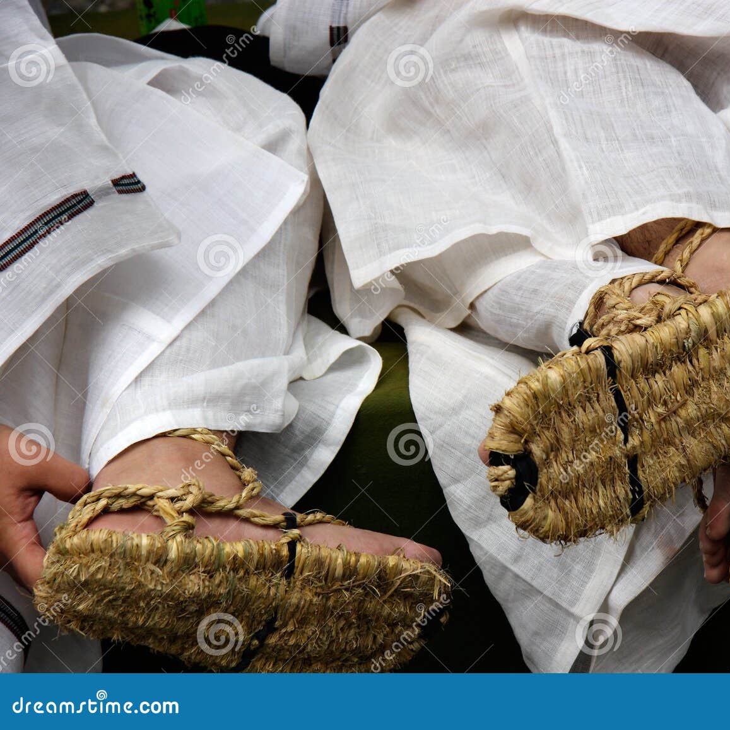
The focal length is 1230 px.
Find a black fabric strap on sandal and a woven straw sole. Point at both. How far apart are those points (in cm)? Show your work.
Black fabric strap on sandal: pixel (624, 431), depth ≈ 72.4 cm
Woven straw sole: pixel (235, 585), depth ≈ 71.9 cm
Gap across the image ≈ 24.5 cm
Depth gap = 72.4 - 71.9 = 0.5 cm
Distance = √(gap across the image² + depth gap²) = √(24.5² + 0.5²) = 24.5 cm
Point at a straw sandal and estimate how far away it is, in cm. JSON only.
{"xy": [684, 397], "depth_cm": 73.3}
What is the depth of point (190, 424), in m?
0.773
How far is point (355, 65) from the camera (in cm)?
94.7
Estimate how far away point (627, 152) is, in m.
0.850
